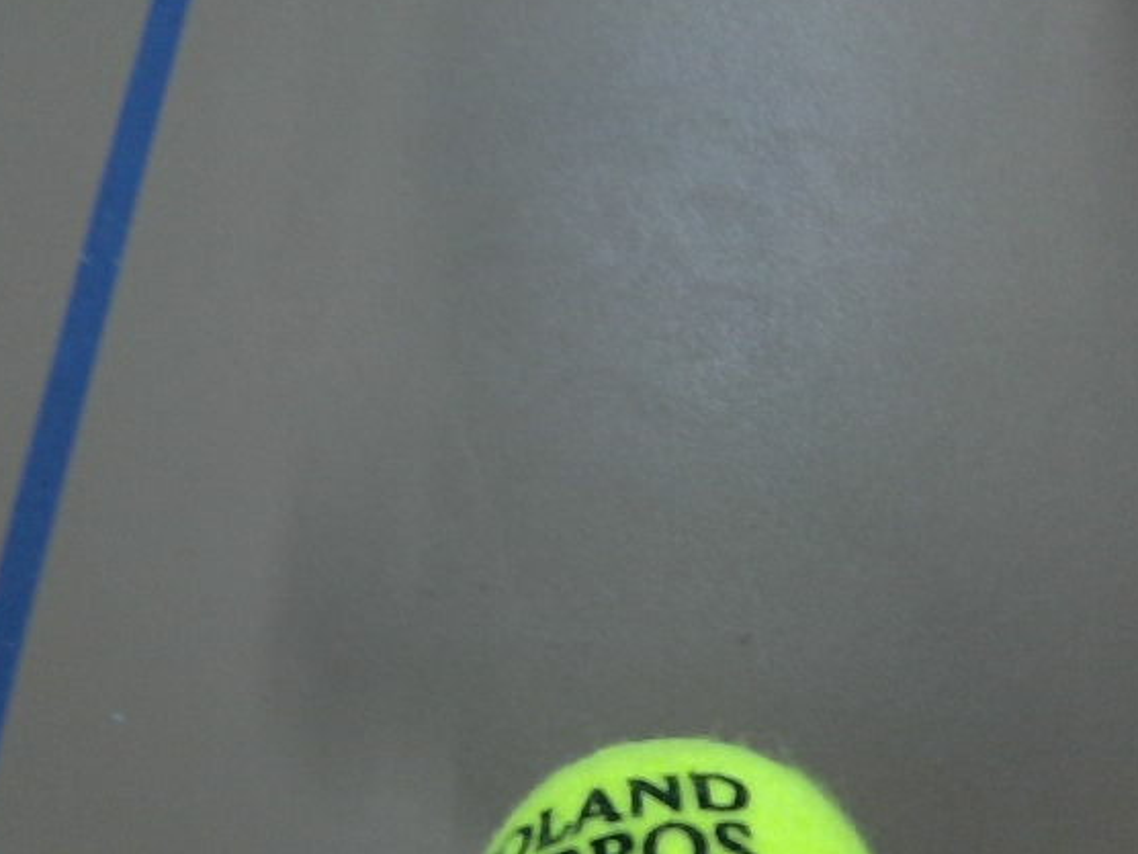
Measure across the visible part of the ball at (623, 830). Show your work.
Real size ≈ 5.2 cm
Endpoints: (498, 830), (856, 830)
Size in pixels = 856 - 498 = 358 px
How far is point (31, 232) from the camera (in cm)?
22.7
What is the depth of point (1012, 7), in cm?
23.4
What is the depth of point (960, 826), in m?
0.19
